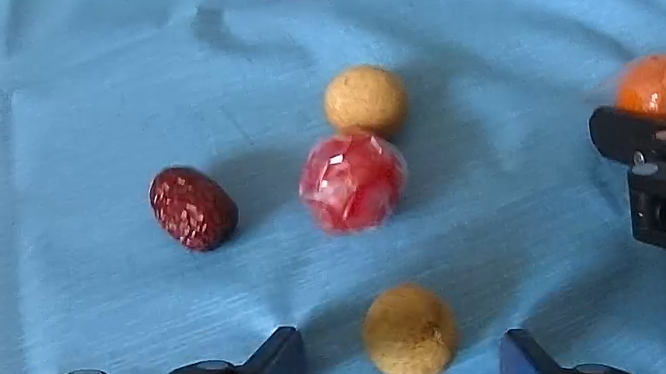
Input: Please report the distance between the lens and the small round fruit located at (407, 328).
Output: 15.0 cm.
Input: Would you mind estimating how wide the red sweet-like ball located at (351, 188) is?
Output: 3.1 cm.
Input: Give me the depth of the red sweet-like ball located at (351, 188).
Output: 16.7 cm.
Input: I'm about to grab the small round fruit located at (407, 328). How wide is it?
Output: 2.7 cm.
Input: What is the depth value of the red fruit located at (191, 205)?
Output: 16.8 cm.
